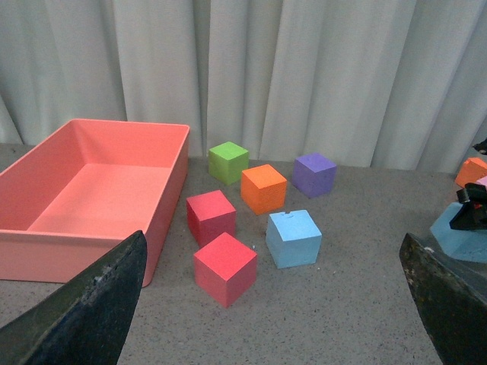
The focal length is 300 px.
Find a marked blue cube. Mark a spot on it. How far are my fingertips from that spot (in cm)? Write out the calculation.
Where the fingertips would meet: pixel (273, 242), depth ~ 10.2 cm
Marked blue cube: pixel (293, 236), depth ~ 42.2 cm
Ahead = object depth - fingertip depth = 42.2 - 10.2 = 32.0 cm
Right of the fingertips ~ 5.9 cm
Down from the fingertips ~ 5.0 cm
Straight-line distance = sqrt(ahead**2 + right**2 + down**2) = sqrt(32.0**2 + 5.9**2 + 5.0**2) = 32.9 cm
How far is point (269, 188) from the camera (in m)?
0.529
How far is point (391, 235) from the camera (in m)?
0.525
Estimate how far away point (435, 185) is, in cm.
68.2
